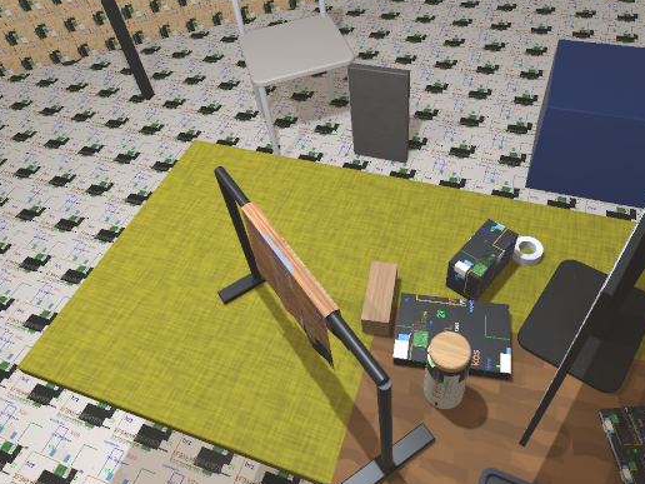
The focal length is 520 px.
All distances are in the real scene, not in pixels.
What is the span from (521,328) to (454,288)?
0.441 feet

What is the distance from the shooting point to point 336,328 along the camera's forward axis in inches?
23.64

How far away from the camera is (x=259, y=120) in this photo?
2665 mm

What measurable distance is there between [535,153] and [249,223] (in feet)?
5.364

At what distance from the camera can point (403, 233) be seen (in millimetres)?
1061

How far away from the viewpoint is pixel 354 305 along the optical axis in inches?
38.06

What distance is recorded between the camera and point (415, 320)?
90.4 centimetres

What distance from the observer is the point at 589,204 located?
2089 mm

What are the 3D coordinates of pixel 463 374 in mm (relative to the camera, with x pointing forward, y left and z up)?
(734, -199, -187)

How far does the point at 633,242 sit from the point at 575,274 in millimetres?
558

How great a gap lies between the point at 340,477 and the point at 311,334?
240mm

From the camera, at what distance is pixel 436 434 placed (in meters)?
0.806

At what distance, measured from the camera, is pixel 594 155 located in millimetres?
1938

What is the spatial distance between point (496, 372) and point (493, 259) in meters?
0.193

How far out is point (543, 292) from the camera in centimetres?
93.0

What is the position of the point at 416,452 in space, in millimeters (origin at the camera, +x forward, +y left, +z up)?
(783, -142, -314)

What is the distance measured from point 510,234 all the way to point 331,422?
454 millimetres

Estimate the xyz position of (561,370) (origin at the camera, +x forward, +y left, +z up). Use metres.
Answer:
(0.512, -0.237, -0.127)
